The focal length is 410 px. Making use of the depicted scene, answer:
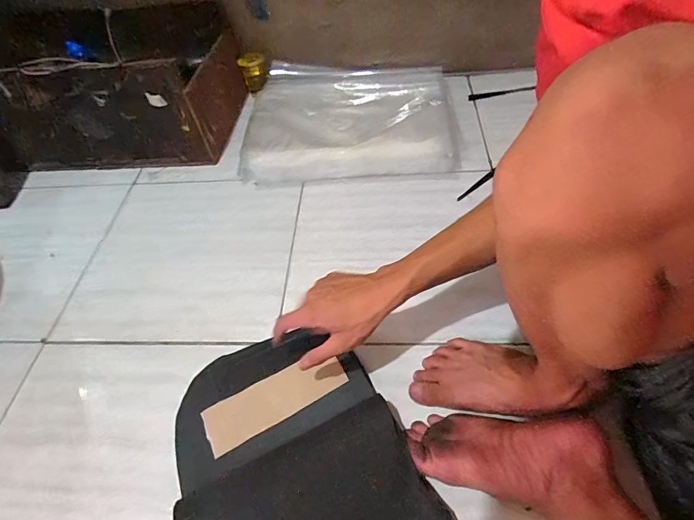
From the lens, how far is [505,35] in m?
0.949

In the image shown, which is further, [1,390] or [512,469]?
[1,390]

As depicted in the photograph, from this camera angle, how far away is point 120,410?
1.945 feet

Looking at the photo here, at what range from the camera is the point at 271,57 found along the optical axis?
1.010 meters

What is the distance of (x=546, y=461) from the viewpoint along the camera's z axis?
45.6cm

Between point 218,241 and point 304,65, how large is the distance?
52.5 cm

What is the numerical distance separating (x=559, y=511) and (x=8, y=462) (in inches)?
27.41

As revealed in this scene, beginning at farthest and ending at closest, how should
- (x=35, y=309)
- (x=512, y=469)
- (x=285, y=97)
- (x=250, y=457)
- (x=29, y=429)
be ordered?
(x=285, y=97)
(x=35, y=309)
(x=29, y=429)
(x=250, y=457)
(x=512, y=469)

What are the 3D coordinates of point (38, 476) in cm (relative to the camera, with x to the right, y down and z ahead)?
(-40.8, 28.7, 54.3)

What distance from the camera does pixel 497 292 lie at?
640mm

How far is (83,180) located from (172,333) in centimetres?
52.8

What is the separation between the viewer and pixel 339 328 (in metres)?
0.489

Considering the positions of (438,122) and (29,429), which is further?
(438,122)

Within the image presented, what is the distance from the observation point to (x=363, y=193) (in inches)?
32.48

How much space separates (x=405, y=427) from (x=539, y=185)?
428 millimetres

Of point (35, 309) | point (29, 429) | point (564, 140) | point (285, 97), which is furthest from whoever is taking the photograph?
point (285, 97)

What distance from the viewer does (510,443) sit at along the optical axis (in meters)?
0.474

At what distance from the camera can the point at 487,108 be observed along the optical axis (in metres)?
0.917

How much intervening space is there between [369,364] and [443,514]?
0.210 m

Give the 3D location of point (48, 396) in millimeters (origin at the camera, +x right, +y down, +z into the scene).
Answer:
(-439, 201, 602)

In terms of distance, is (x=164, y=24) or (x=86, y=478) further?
(x=164, y=24)

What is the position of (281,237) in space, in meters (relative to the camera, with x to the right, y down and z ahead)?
(-0.126, -0.043, 0.784)

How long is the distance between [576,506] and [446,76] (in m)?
0.873
